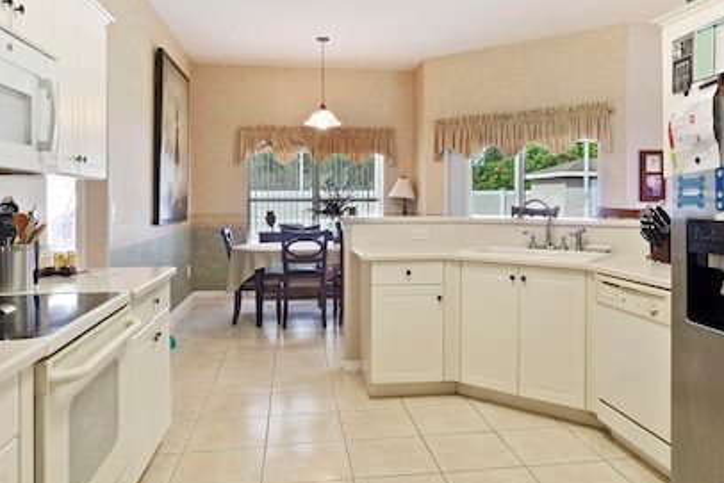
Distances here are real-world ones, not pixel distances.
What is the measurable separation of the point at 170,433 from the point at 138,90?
272 cm

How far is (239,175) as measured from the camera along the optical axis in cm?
694

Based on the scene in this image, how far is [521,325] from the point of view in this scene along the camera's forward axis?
10.4 ft

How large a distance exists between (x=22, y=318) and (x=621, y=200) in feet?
16.6

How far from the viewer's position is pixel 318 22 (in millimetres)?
5129

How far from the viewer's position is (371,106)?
7.00 m

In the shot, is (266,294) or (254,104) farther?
(254,104)

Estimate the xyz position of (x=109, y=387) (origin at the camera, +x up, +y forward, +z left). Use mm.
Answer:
(-484, 1900, 838)

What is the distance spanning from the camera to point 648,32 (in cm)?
501

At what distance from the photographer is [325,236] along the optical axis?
17.0 ft

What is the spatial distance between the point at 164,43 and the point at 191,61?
1.40m

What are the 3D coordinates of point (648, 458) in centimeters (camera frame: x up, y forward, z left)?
(-99, 250, -130)

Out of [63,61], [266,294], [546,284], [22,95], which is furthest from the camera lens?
[266,294]

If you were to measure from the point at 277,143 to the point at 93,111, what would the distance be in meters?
4.17

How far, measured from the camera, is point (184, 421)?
3150 millimetres

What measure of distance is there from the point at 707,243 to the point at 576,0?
3.65 metres

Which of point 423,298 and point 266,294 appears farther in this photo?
point 266,294

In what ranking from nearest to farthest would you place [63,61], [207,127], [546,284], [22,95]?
[22,95], [63,61], [546,284], [207,127]

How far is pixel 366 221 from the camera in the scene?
12.9 ft

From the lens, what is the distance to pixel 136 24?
4282 mm

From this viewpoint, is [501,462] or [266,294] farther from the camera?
[266,294]

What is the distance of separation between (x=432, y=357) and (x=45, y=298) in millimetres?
2207

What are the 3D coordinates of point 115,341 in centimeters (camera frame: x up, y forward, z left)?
(-32, 185, 80)
